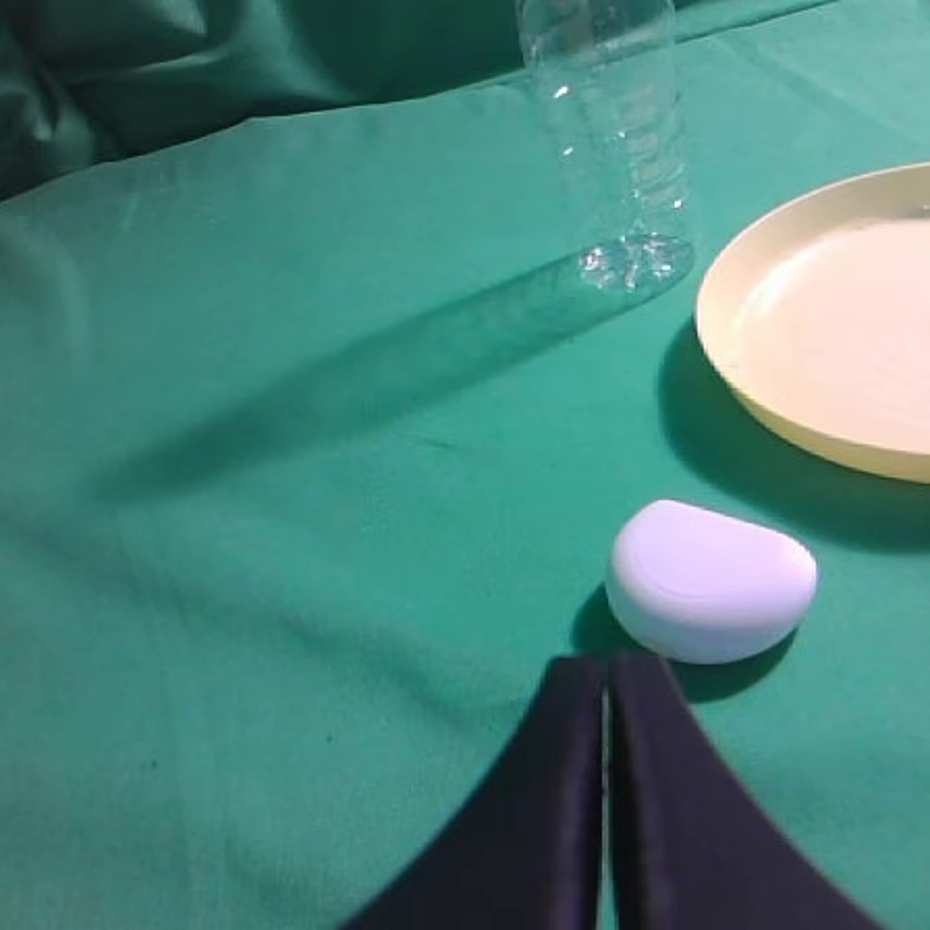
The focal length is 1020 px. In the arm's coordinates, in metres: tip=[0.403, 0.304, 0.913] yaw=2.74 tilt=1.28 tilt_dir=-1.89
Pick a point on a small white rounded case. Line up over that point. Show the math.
Small white rounded case: at (710, 580)
Spot straight below the gripper: below the picture
Gap right in the picture ~ 0.002 m
Gap up in the picture ~ 0.121 m
Picture right, in the arm's axes = (cos(yaw), sin(yaw)) = (cos(2.74), sin(2.74)) = (-0.920, 0.391)
Picture up, in the arm's axes = (-sin(yaw), cos(yaw)) = (-0.391, -0.920)
Move = gap right * picture right + gap up * picture up = 0.002 * (-0.920, 0.391) + 0.121 * (-0.391, -0.920) = (-0.049, -0.111) m
New position = tip + move = (0.403, 0.304) + (-0.049, -0.111) = (0.354, 0.193) m
Distance to move = sqrt((-0.049)**2 + (-0.111)**2) = 0.121 m
Already lined up (within 0.02 m)? 0.121 >= 0.02, so no
